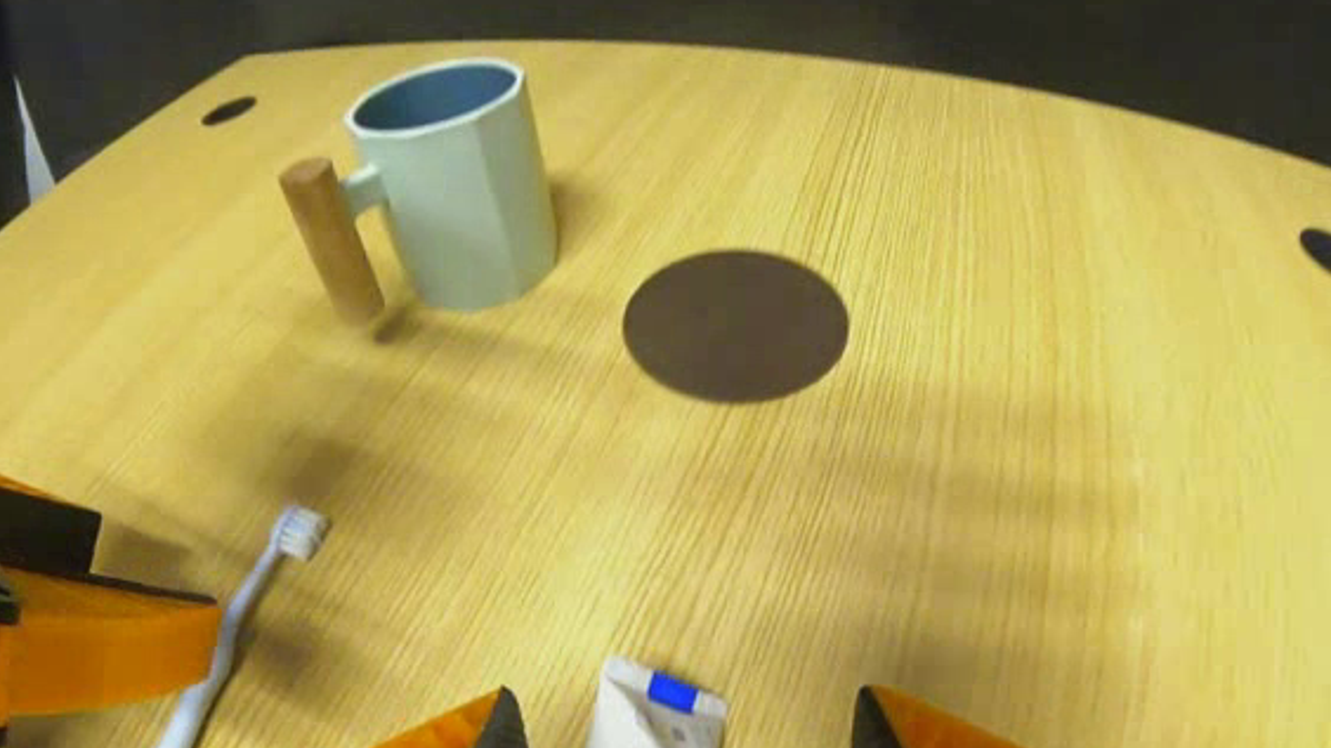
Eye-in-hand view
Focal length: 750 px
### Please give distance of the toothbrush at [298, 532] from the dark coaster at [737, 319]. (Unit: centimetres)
About 19.5 cm.

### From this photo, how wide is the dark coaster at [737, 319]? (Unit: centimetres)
About 9.1 cm.

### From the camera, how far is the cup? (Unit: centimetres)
About 29.2 cm.

